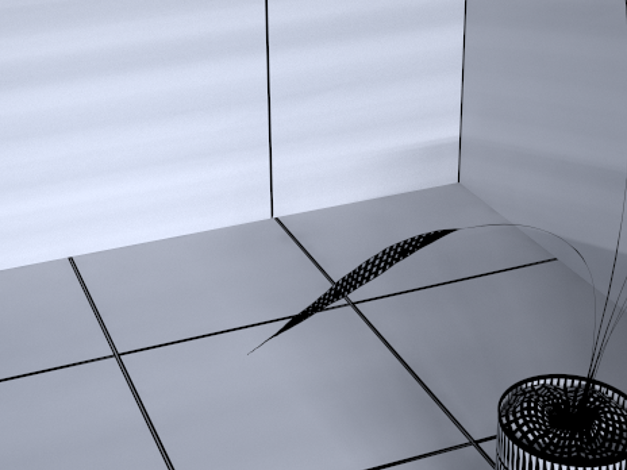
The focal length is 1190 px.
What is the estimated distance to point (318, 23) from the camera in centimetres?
323

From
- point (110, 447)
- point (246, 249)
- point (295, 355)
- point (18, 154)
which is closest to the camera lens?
point (110, 447)

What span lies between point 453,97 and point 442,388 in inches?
43.7

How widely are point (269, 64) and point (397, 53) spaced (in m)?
0.39

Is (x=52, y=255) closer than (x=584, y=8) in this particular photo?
No

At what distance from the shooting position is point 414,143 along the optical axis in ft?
11.5

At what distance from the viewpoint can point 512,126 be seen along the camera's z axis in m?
3.29

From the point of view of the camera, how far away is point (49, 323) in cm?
293

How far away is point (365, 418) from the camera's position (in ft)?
8.50

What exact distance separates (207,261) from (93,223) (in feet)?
1.07

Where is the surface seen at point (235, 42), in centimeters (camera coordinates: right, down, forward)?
(-21, -52, 316)

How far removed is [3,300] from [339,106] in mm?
1074

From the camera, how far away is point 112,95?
3082mm

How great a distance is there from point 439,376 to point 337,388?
24 cm

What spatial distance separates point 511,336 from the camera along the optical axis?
2.87m

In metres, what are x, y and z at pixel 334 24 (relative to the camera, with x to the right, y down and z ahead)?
(0.06, -0.58, 3.25)

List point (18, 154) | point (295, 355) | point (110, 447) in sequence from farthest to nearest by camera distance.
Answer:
point (18, 154) → point (295, 355) → point (110, 447)

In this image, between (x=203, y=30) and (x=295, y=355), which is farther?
(x=203, y=30)

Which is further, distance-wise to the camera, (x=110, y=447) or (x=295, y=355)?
(x=295, y=355)

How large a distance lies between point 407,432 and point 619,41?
1024mm

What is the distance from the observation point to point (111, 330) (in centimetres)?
290

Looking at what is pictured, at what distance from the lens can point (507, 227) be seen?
11.1 feet

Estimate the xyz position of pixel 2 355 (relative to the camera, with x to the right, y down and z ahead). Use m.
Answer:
(-0.74, 0.28, 2.80)
